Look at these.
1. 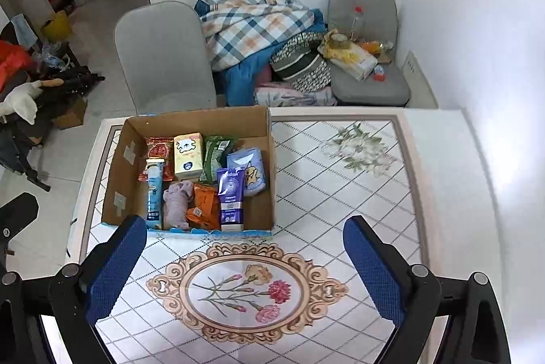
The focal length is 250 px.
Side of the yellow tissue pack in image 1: left.
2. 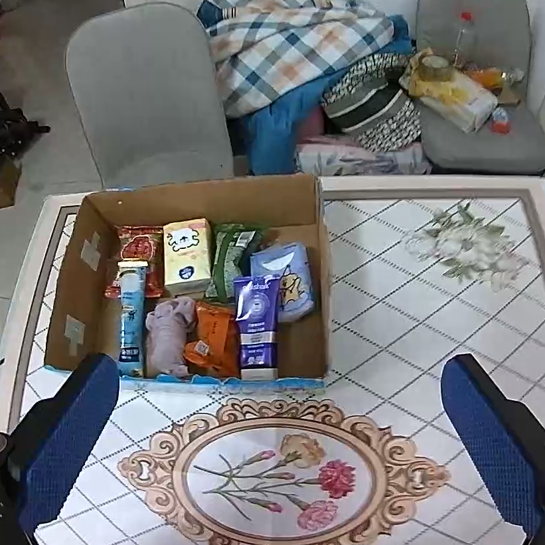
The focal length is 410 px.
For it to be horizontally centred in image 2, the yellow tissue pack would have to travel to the right.
